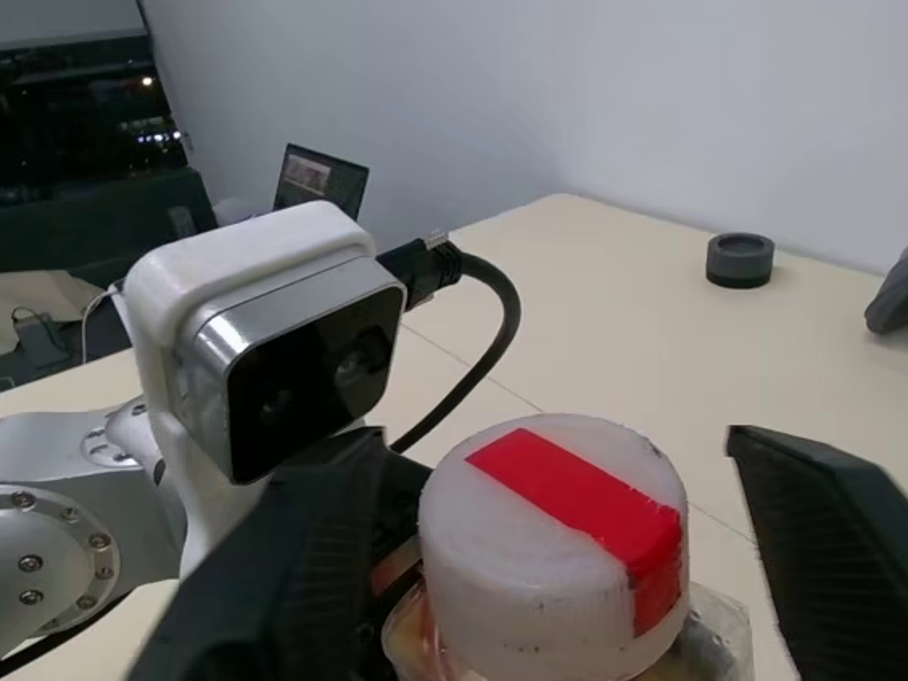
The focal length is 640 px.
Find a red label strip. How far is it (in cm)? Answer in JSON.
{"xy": [638, 530], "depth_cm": 8.7}
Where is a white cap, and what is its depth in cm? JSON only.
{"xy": [553, 515], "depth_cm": 9.1}
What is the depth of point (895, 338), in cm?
51.2
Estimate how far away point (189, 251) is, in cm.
10.9
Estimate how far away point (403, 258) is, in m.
0.144
